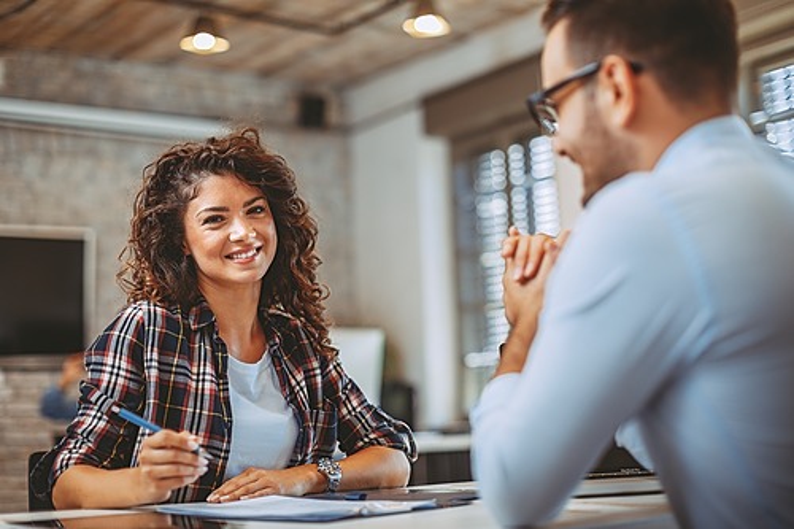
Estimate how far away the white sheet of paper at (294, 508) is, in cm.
193.5
